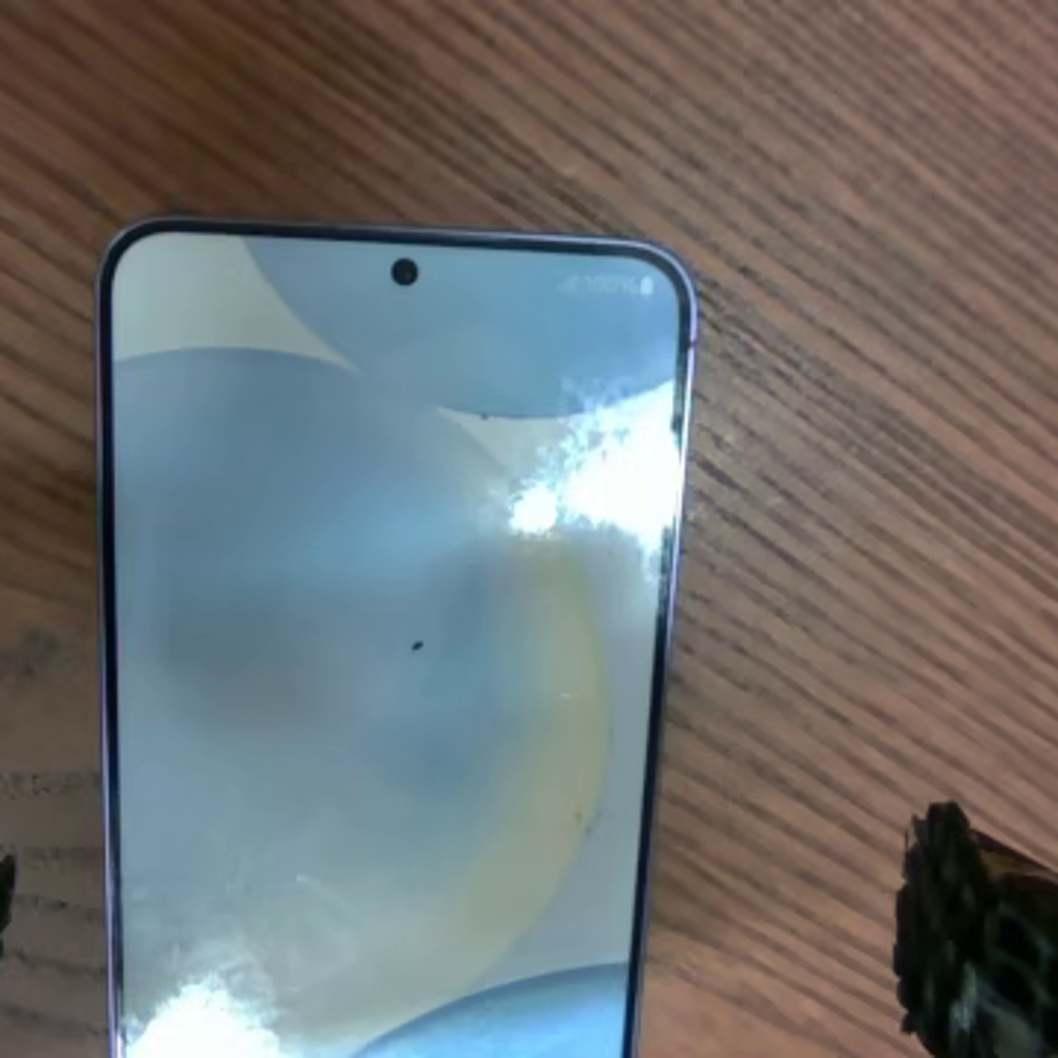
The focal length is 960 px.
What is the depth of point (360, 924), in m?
0.135
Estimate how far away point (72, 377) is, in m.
0.128
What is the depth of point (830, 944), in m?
0.156
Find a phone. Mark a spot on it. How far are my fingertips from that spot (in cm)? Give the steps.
Where the fingertips would meet: at (454, 868), depth ≈ 9.5 cm
Phone: at (392, 398), depth ≈ 12.3 cm
Forward = object depth − fingertip depth = 12.3 − 9.5 = 2.8 cm
Right of the fingertips ≈ -0.8 cm
Down from the fingertips ≈ -5.1 cm
Straight-line distance = √(forward² + right² + down²) = √(2.8² + (-0.8)² + (-5.1)²) = 5.9 cm
